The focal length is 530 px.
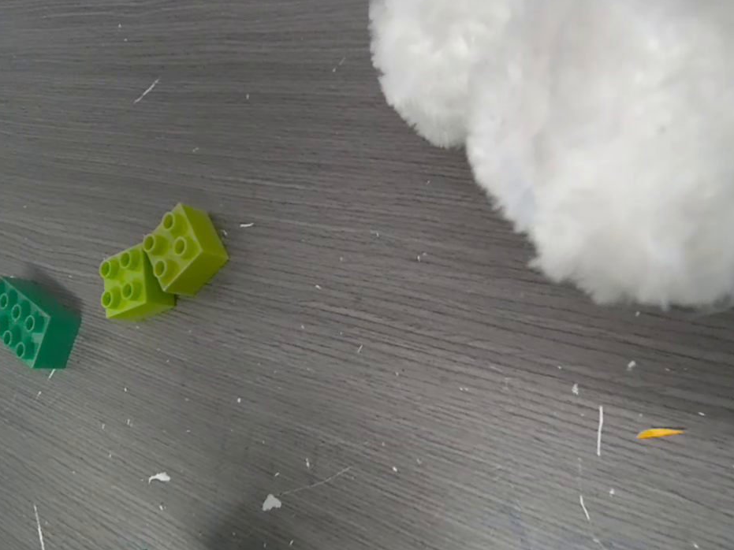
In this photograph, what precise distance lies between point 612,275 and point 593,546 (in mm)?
141

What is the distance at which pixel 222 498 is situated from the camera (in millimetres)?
270

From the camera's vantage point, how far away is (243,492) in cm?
26.4

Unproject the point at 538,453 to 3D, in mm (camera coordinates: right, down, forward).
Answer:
(66, 64, 194)

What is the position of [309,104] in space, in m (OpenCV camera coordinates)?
(-0.028, -0.081, 0.279)

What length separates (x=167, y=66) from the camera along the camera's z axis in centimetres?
34.2

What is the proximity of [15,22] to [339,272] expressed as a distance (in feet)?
1.202

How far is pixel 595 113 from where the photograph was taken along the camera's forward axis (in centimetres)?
7.1

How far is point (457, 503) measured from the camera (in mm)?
208

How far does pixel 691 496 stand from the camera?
0.166 metres

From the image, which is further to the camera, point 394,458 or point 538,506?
point 394,458

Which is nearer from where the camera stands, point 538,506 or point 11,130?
point 538,506

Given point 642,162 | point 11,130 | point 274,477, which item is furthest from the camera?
point 11,130

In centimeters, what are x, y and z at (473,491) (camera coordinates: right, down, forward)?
(4.3, 8.1, 20.5)

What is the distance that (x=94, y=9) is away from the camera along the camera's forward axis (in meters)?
0.392

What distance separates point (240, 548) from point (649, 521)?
18.6cm

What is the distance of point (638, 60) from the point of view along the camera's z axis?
65 mm

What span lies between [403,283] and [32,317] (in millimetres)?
237

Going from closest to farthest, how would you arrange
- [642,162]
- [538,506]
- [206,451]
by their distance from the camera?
1. [642,162]
2. [538,506]
3. [206,451]

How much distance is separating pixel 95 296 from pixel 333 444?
192mm

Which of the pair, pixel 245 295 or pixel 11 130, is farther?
pixel 11 130

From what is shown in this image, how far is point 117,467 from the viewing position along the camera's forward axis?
31.2 cm

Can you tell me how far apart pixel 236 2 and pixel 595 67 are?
0.966ft
